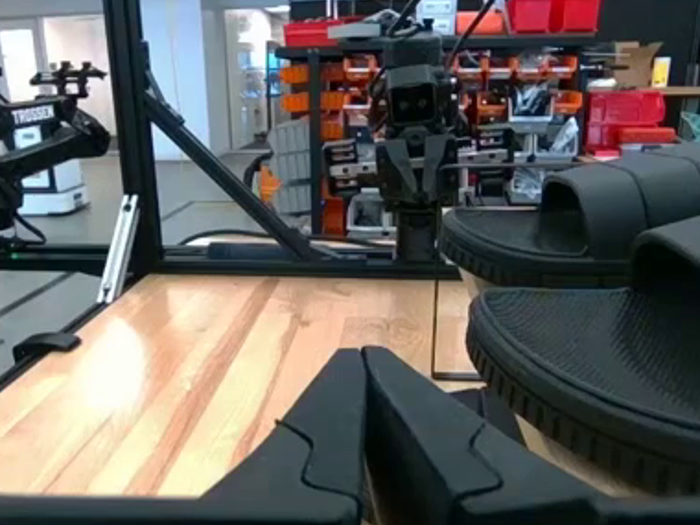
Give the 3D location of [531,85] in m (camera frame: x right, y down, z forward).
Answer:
(0.646, -0.634, 2.242)

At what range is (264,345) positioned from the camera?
0.587 m

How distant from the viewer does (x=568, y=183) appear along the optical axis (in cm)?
29.7

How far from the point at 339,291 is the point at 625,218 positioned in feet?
1.577

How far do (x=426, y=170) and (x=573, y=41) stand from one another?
1.942 metres

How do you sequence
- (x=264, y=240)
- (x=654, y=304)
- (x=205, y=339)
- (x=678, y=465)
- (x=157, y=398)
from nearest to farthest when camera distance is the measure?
(x=678, y=465)
(x=654, y=304)
(x=157, y=398)
(x=205, y=339)
(x=264, y=240)

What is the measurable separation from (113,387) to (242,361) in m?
0.115

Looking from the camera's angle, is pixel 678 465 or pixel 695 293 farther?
pixel 695 293

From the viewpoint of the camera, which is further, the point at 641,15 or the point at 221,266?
the point at 641,15

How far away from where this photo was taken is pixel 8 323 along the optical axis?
2901mm

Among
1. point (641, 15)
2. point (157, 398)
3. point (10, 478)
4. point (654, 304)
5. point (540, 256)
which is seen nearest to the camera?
point (654, 304)

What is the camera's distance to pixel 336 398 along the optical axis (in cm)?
8.3

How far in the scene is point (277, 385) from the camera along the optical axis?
509 mm

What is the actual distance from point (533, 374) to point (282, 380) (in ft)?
1.213

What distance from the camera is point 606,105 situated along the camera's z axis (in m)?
2.609

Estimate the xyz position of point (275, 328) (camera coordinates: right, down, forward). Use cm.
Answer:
(-7.9, 6.9, 62.8)

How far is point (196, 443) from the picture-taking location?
428 millimetres

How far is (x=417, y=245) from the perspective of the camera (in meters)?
0.767

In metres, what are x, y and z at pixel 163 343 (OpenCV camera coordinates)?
(-0.187, 0.081, 0.591)

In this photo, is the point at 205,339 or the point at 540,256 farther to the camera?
the point at 205,339

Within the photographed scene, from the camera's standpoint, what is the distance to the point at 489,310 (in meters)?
0.208

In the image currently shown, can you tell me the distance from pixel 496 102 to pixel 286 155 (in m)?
1.070

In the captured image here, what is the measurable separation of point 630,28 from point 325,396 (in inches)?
199.13
